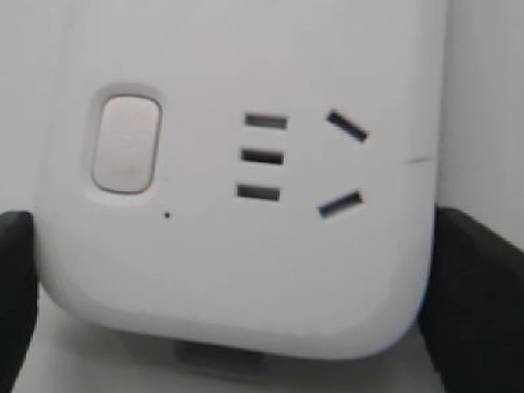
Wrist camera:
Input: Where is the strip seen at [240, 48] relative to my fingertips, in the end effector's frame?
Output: Right: 0.1 centimetres, up: 4.3 centimetres, forward: 0.8 centimetres
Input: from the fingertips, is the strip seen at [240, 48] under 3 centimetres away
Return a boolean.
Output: False
